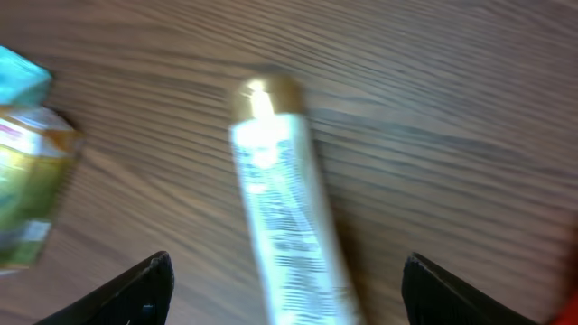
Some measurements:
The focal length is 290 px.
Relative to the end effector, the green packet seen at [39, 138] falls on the left.
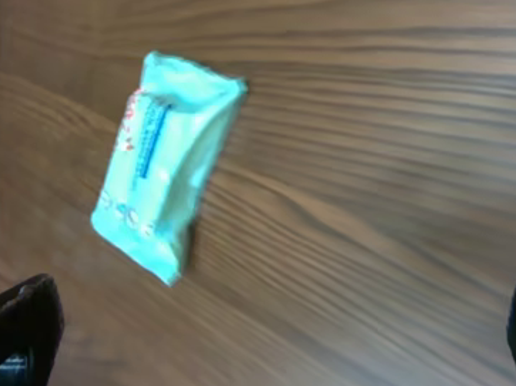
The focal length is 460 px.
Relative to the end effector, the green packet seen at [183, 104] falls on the left.
